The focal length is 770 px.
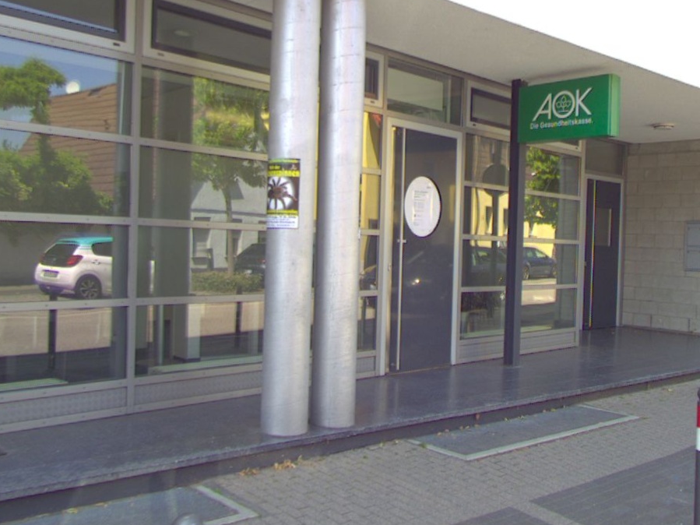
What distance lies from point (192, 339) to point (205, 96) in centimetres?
279

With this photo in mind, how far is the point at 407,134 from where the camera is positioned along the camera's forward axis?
281 inches

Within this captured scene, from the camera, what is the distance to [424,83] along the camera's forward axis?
7.73 m

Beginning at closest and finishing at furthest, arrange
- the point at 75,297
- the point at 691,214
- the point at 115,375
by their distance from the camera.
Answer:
the point at 75,297 < the point at 115,375 < the point at 691,214

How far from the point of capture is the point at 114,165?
200 inches

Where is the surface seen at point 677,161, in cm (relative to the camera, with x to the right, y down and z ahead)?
(496, -147, 1175)

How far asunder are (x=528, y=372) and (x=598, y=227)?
19.7 feet

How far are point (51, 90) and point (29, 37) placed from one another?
3.57 metres

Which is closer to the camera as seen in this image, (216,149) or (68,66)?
(216,149)

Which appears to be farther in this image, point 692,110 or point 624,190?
point 624,190

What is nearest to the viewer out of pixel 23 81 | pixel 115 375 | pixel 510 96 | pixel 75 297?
pixel 75 297

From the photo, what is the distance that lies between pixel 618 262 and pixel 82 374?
8675 mm

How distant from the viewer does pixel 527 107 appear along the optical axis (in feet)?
25.5

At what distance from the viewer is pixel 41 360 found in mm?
7292

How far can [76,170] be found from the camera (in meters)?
4.89

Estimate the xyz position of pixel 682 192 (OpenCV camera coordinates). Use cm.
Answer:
(501, -103, 1169)

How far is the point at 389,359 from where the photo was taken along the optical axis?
7.06 m

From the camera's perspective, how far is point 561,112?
7.48m

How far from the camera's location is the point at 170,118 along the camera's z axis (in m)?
7.61

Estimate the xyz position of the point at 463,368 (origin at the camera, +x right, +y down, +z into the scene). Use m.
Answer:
(1.10, 0.99, 7.51)

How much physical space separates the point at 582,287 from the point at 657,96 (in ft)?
11.6

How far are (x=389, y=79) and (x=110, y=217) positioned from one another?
3276mm

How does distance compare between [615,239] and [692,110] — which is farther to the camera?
[615,239]
